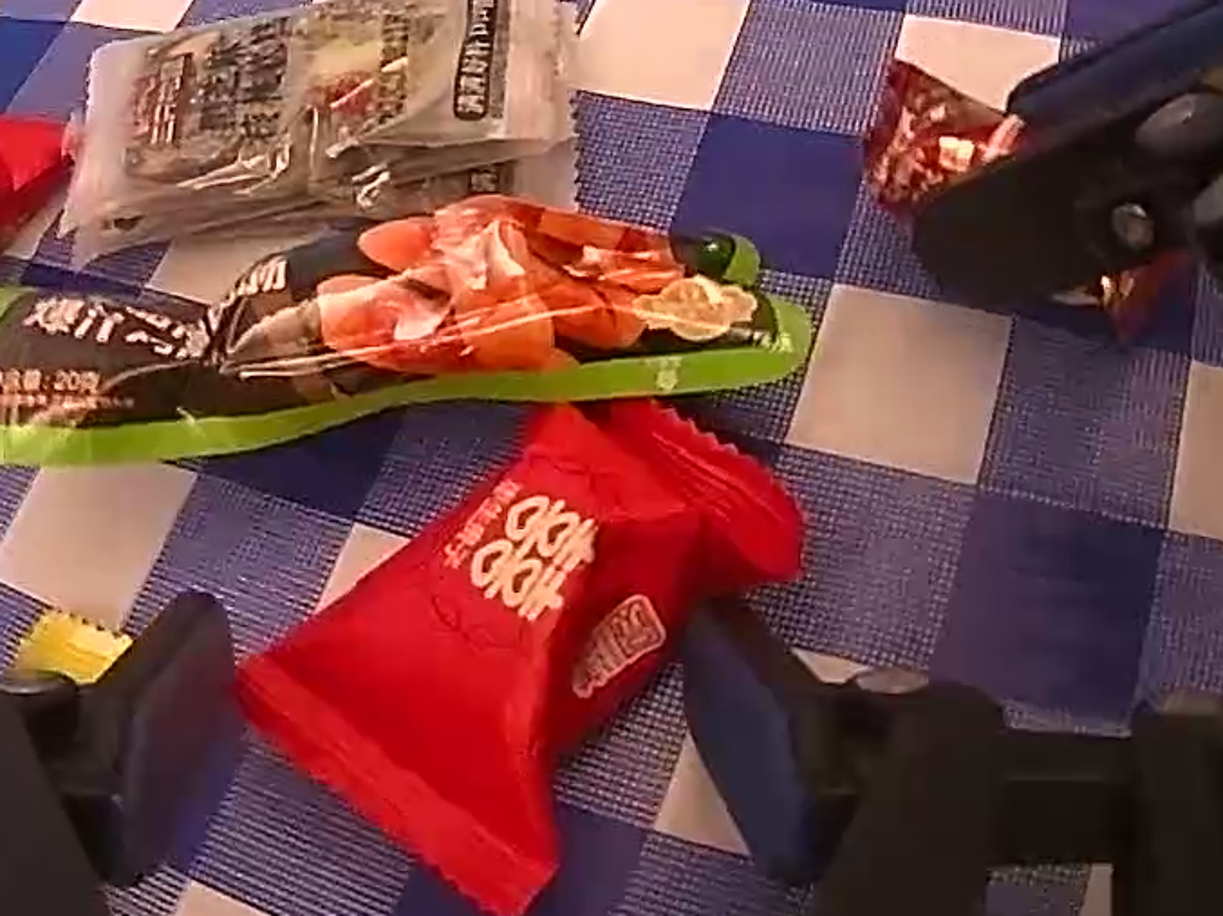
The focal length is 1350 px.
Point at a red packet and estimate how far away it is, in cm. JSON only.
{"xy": [429, 696], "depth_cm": 14.7}
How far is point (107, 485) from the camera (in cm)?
20.5
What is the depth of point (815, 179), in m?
0.207
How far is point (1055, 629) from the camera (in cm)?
15.8
